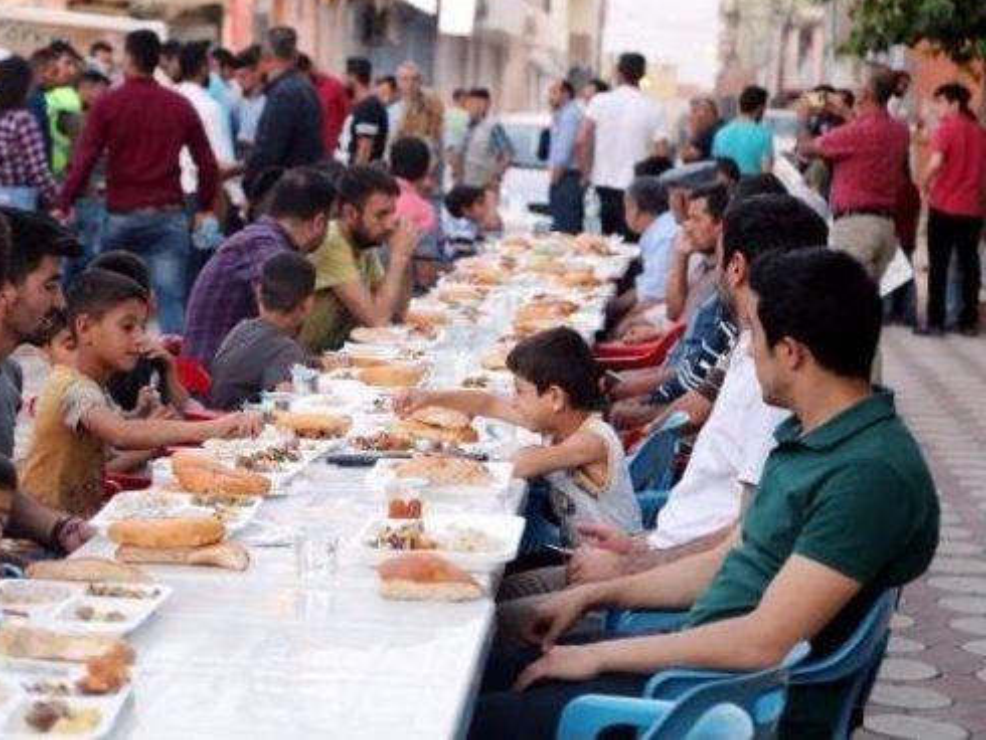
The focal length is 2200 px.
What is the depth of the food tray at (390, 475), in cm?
556.8
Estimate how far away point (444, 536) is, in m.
4.742
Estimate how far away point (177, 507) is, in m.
5.000
